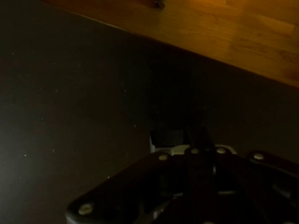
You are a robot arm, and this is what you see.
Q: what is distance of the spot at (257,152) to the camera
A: 123 mm
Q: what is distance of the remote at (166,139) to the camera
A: 185 mm
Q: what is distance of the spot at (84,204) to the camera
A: 88 mm
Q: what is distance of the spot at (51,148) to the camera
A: 197 mm
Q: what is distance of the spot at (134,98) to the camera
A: 183 mm
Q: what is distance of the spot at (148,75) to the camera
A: 178 mm
